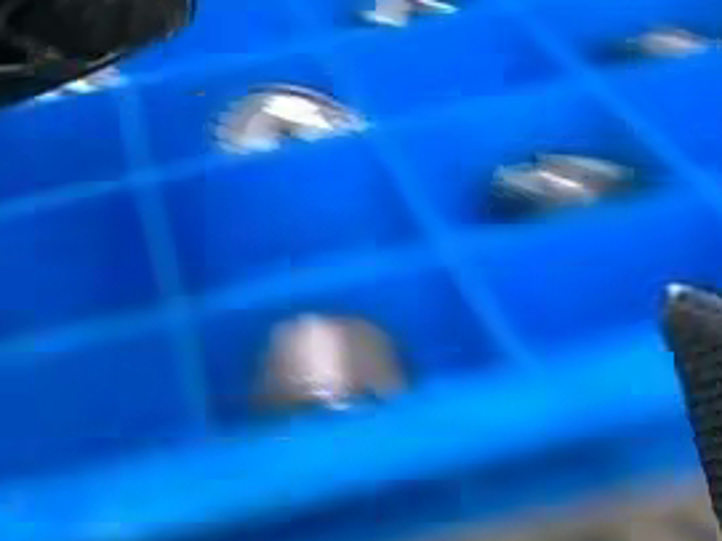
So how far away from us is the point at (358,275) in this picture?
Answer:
0.206 m
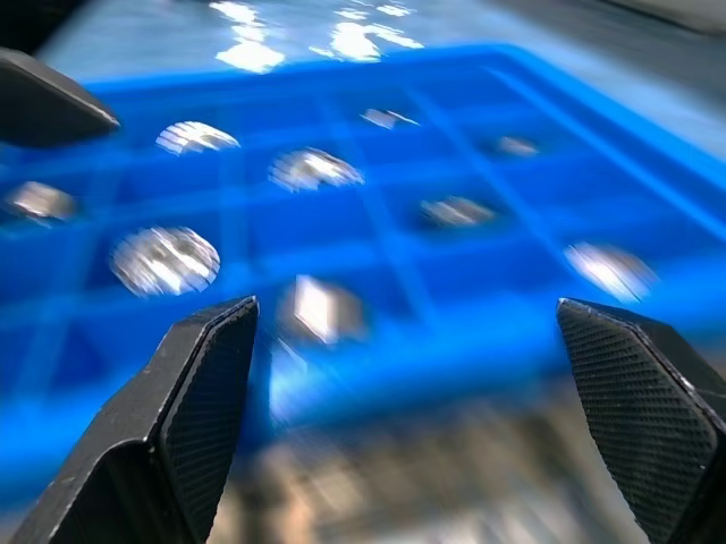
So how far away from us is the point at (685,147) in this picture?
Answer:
0.169 m
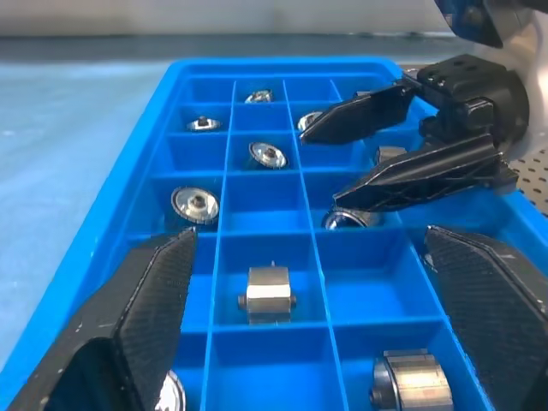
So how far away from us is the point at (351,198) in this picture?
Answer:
0.172 m
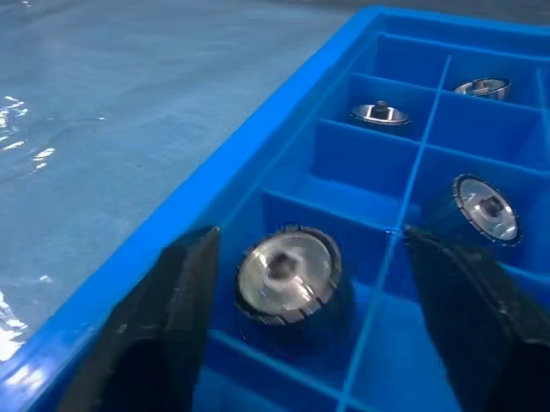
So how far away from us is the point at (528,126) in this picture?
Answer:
0.173 m
